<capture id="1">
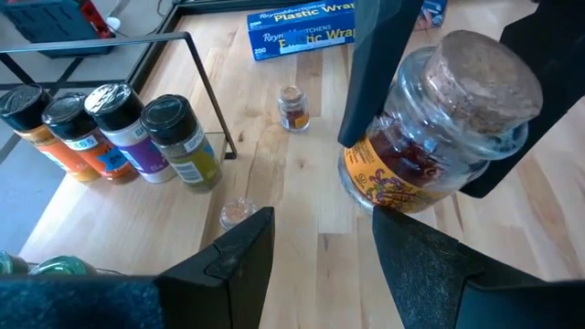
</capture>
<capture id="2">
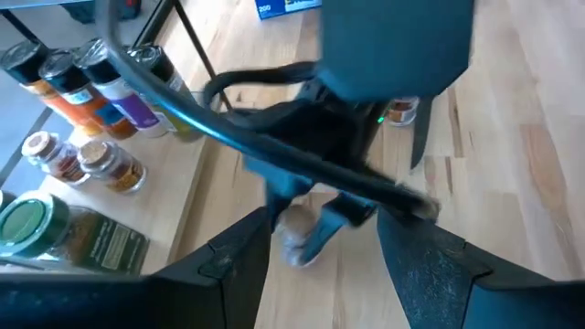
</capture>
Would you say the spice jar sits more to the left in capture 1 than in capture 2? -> no
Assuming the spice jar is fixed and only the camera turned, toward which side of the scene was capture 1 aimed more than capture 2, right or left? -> left
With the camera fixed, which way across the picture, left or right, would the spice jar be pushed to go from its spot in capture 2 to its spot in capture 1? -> right
